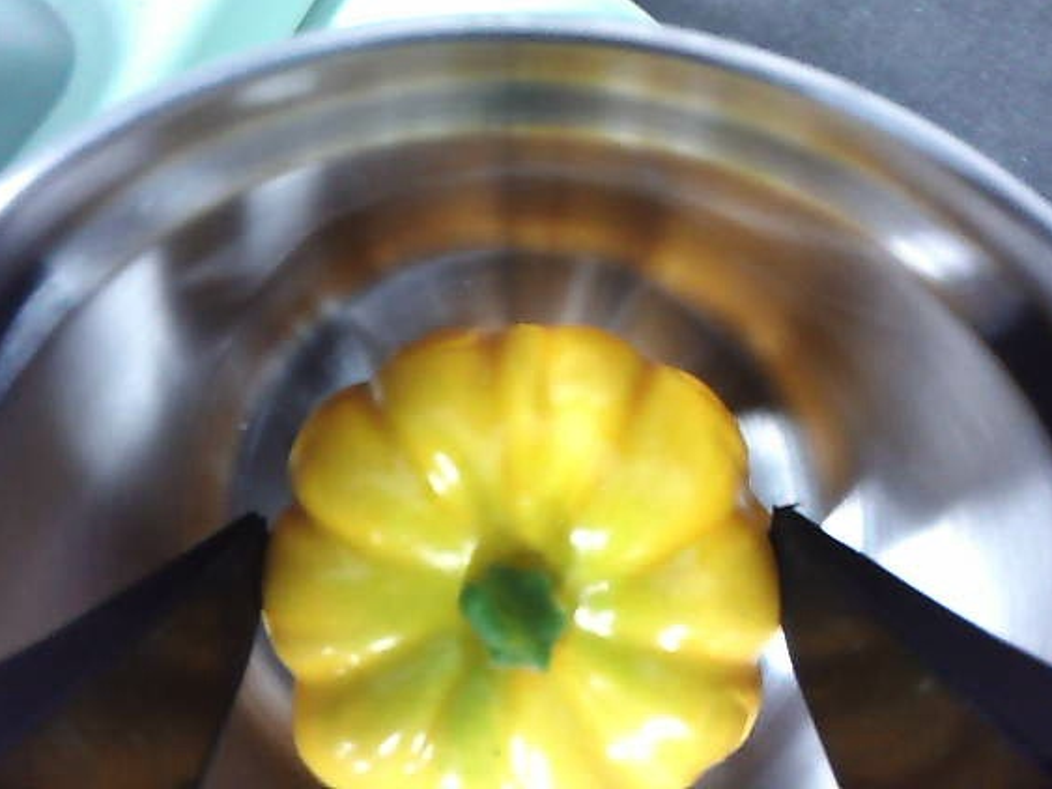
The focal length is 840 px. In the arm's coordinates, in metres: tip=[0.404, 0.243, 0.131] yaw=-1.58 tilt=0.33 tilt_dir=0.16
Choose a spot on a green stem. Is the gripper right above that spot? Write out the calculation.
Green stem: pixel (511, 610)
Spot straight below the gripper: (522, 540)
Error right in the image ≈ 0.000 m
Error up in the image ≈ -0.001 m
Image right, in the arm's axes = (cos(yaw), sin(yaw)) = (cos(-1.58), sin(-1.58)) = (-0.009, -1.000)
Image up, in the arm's axes = (-sin(yaw), cos(yaw)) = (1.000, -0.009)
Move = error right × image right + error up × image up = 0.000 × (-0.009, -1.000) + (-0.001) × (1.000, -0.009) = (-0.001, 0.000) m
New position = tip + move = (0.404, 0.243) + (-0.001, 0.000) = (0.403, 0.243) m
Distance to move = √((-0.001)² + 0.000²) = 0.001 m
Lined up (within 0.02 m)? 0.001 < 0.02, so yes
